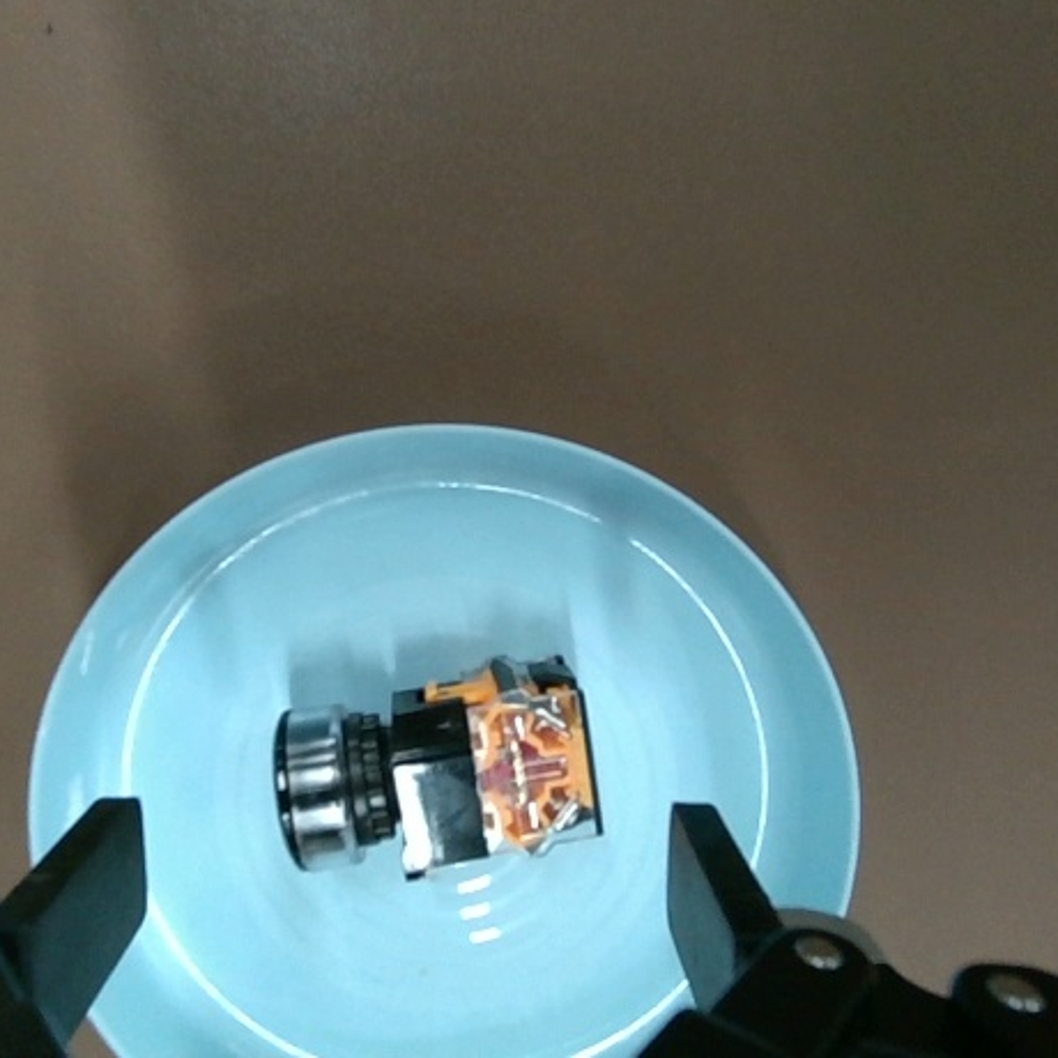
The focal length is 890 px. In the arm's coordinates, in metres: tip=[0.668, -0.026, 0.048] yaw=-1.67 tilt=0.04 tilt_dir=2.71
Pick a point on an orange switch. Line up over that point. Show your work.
Orange switch: pixel (445, 778)
Spot straight below the gripper: (414, 803)
Offset right in the picture ≈ 0.007 m
Offset up in the picture ≈ 0.005 m
Picture right, in the arm's axes = (cos(yaw), sin(yaw)) = (cos(-1.67), sin(-1.67)) = (-0.099, -0.995)
Picture up, in the arm's axes = (-sin(yaw), cos(yaw)) = (0.995, -0.099)
Move = offset right × picture right + offset up × picture up = 0.007 × (-0.099, -0.995) + 0.005 × (0.995, -0.099) = (0.004, -0.007) m
New position = tip + move = (0.668, -0.026) + (0.004, -0.007) = (0.672, -0.033) m
Length of the move = √(0.004² + (-0.007)²) = 0.008 m
Lined up before the move (within 0.02 m)? 0.008 < 0.02, so yes
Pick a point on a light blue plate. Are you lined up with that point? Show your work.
Light blue plate: pixel (226, 622)
Spot straight below the gripper: (414, 803)
Offset right in the picture ≈ -0.044 m
Offset up in the picture ≈ 0.034 m
Picture right, in the arm's axes = (cos(yaw), sin(yaw)) = (cos(-1.67), sin(-1.67)) = (-0.099, -0.995)
Picture up, in the arm's axes = (-sin(yaw), cos(yaw)) = (0.995, -0.099)
Move = offset right × picture right + offset up × picture up = -0.044 × (-0.099, -0.995) + 0.034 × (0.995, -0.099) = (0.038, 0.040) m
New position = tip + move = (0.668, -0.026) + (0.038, 0.040) = (0.706, 0.014) m
Length of the move = √(0.038² + 0.040²) = 0.055 m
Lined up (within 0.02 m)? 0.055 ≥ 0.02, so no
